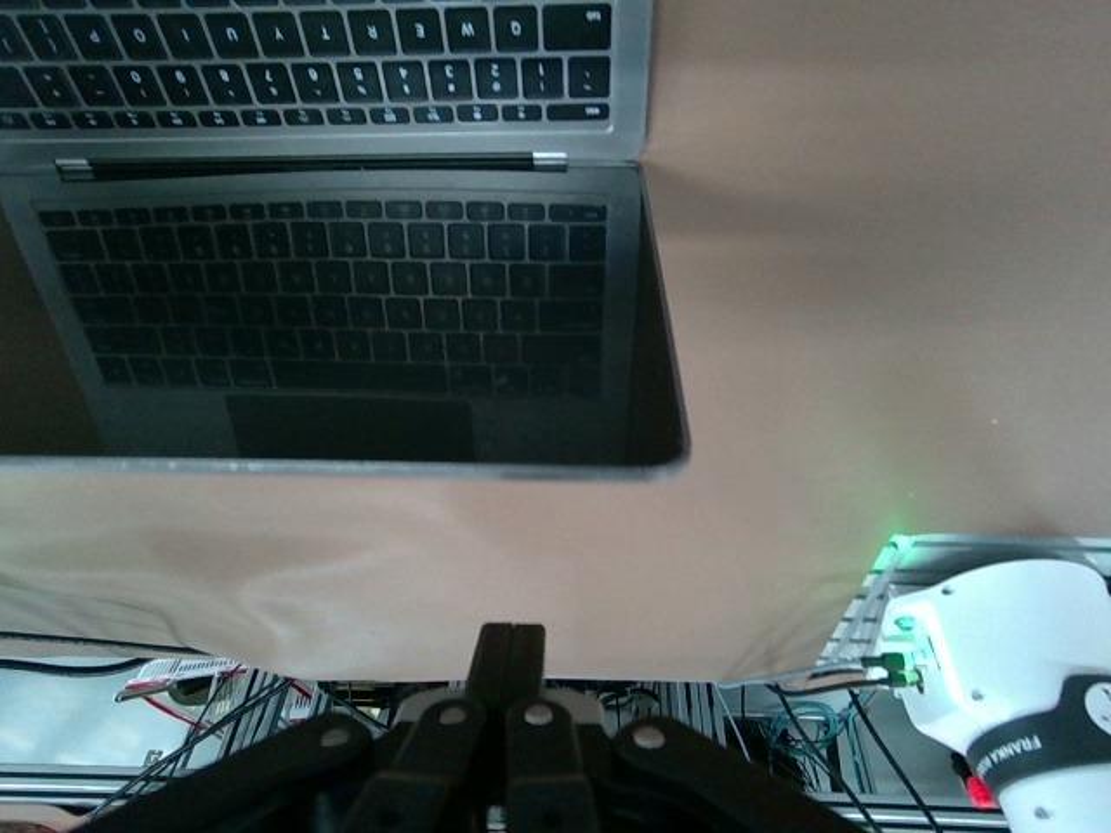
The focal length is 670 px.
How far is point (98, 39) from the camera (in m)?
0.267
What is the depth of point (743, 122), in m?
0.290
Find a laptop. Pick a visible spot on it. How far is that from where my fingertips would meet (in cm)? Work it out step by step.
Where the fingertips would meet: pixel (515, 663), depth ≈ 16.4 cm
Laptop: pixel (334, 235), depth ≈ 26.3 cm
Ahead = object depth - fingertip depth = 26.3 - 16.4 = 9.9 cm
Right of the fingertips ≈ -7.8 cm
Down from the fingertips ≈ -13.2 cm
Distance = sqrt(ahead^2 + right^2 + down^2) = sqrt(9.9^2 + (-7.8)^2 + (-13.2)^2) = 18.3 cm
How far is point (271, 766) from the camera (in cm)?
10.1
